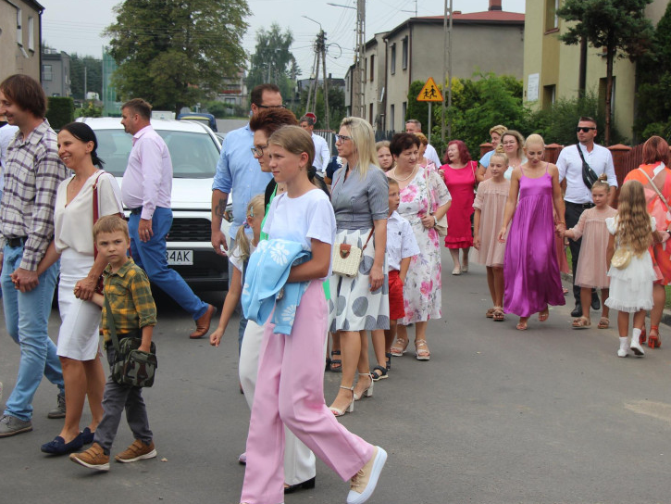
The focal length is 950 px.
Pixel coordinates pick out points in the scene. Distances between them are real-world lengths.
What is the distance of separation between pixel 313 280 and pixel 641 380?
4.15 metres

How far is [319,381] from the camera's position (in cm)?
457

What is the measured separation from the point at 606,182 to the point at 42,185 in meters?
6.24

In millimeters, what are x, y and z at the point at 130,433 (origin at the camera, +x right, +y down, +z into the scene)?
(-1287, 1136, 6022)

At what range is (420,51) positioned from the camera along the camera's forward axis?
52.1 metres

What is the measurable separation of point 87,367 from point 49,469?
0.63 m

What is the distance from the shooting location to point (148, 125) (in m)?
8.76

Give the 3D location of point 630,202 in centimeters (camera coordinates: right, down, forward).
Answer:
(275, -46, 878)

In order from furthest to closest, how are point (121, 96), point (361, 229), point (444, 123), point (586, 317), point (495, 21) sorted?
point (121, 96) > point (495, 21) > point (444, 123) > point (586, 317) > point (361, 229)

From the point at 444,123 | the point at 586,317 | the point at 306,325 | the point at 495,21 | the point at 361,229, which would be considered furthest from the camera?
the point at 495,21

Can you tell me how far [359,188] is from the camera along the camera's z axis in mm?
6629

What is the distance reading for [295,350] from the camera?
4.56m

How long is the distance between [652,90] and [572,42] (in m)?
3.14

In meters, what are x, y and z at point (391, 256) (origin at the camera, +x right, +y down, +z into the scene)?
(0.45, 0.03, 7.64)

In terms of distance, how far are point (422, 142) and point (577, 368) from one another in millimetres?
2598

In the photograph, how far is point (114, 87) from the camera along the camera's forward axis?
69403 mm

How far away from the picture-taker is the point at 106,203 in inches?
218

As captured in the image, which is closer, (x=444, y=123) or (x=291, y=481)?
(x=291, y=481)

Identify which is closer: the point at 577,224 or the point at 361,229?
the point at 361,229

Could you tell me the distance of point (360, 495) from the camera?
4688 millimetres

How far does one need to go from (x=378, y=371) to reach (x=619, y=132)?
66.0 ft

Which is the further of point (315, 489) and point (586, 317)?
point (586, 317)

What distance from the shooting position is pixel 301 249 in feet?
14.9
